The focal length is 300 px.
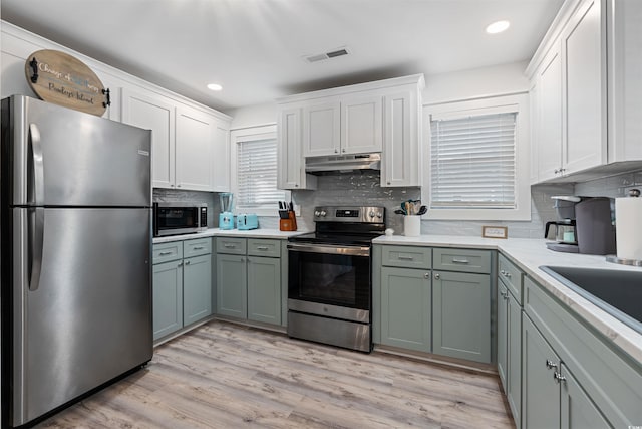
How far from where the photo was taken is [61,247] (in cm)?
171

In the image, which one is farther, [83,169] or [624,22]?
[83,169]

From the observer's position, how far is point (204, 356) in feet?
8.02

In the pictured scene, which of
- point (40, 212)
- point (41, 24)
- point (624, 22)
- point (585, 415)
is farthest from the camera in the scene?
point (41, 24)

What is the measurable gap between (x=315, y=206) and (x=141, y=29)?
213cm

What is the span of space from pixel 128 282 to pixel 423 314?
2153 millimetres

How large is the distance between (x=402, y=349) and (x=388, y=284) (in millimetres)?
532

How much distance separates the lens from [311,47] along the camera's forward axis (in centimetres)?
243

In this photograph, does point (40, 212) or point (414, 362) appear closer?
point (40, 212)

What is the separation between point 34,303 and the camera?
5.23ft

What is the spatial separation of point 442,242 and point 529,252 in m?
0.57

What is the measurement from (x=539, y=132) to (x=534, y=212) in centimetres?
71

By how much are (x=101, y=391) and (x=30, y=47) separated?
7.57ft

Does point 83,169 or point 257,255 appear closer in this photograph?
point 83,169

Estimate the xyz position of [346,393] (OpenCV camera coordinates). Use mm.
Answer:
(166, 1161, 1963)

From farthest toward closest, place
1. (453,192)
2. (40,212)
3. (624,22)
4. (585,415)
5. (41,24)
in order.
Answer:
(453,192)
(41,24)
(40,212)
(624,22)
(585,415)

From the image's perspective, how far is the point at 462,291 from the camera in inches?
87.5

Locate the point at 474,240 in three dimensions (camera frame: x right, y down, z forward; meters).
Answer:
(1.25, 0.21, 2.45)

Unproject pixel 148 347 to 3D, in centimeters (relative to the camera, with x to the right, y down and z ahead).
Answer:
(-127, 98, 223)

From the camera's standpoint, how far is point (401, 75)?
9.53 feet

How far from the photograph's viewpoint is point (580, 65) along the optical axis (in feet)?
5.16

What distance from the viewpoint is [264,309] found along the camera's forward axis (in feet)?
9.61

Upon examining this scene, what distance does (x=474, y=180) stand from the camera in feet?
9.26
